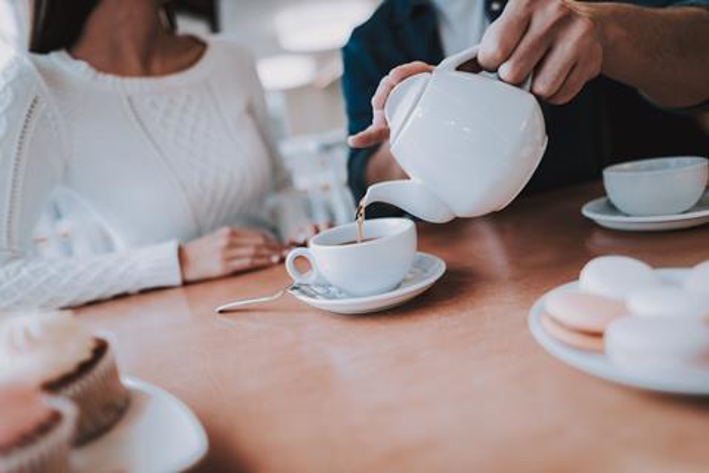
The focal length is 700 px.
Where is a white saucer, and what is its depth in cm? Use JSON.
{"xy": [384, 300], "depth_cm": 60.5}
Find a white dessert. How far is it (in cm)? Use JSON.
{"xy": [616, 277], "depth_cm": 50.0}
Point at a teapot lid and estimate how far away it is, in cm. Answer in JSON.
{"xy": [403, 102], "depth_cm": 60.0}
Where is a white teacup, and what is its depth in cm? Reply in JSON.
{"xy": [359, 257], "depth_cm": 60.4}
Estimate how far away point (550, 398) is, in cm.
45.5
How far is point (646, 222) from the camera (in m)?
0.693
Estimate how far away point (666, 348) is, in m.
0.416
